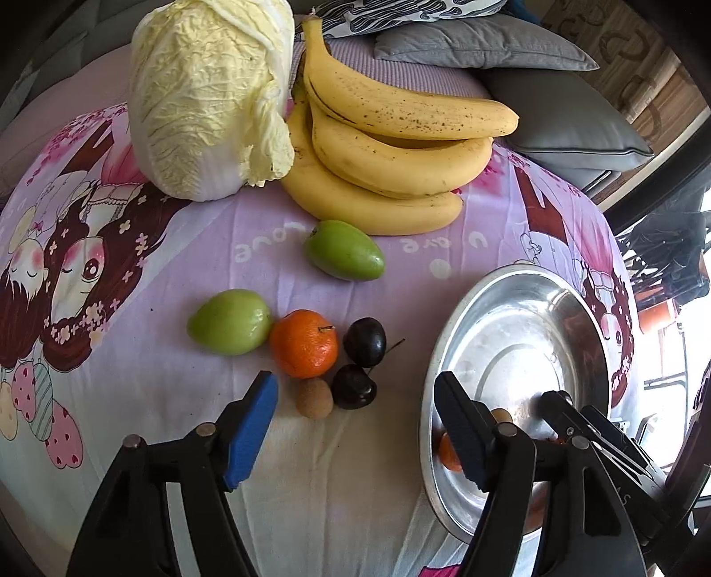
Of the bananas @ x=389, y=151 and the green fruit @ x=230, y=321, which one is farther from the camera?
The bananas

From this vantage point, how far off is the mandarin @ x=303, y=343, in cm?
About 14.7 centimetres

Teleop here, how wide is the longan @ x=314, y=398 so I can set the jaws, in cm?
About 2.2 centimetres

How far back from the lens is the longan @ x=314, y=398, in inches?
About 6.0 inches

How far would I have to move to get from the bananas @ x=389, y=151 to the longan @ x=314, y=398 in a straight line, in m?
About 0.168 metres

